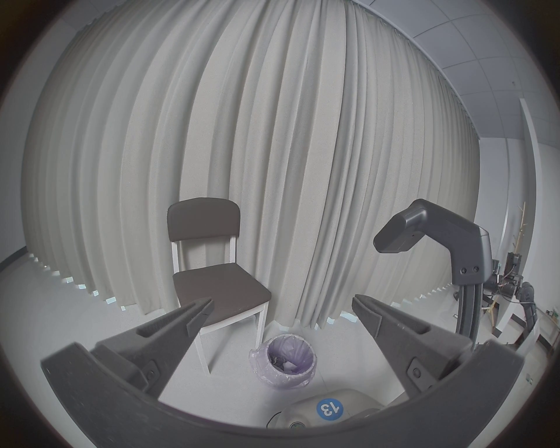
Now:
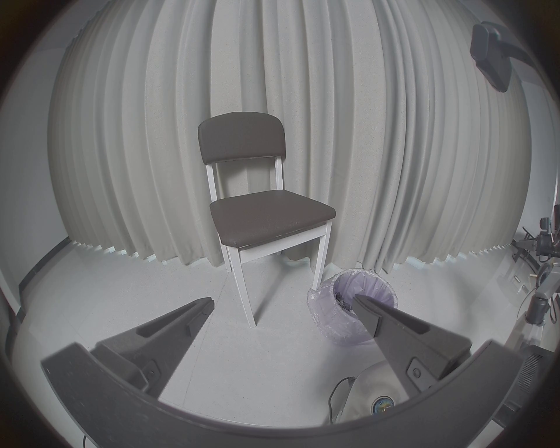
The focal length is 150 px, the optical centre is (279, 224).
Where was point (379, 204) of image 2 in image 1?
[313, 278]
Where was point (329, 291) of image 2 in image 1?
[264, 353]
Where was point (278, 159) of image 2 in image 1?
[233, 237]
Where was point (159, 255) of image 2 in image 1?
[119, 300]
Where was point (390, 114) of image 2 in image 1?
[327, 212]
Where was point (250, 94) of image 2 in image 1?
[216, 178]
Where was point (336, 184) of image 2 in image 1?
[277, 266]
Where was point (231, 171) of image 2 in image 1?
[192, 245]
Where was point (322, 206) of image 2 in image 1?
[262, 288]
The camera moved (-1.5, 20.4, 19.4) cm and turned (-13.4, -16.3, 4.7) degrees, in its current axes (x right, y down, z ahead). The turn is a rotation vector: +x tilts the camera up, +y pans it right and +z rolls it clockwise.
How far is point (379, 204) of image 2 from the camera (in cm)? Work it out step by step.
Match in image 1: (313, 278)
Lens distortion: too large to triangulate
Depth by eye: about 65.7 cm
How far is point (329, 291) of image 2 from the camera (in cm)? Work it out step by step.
Match in image 1: (264, 353)
Lens distortion: too large to triangulate
Depth by eye: about 43.4 cm
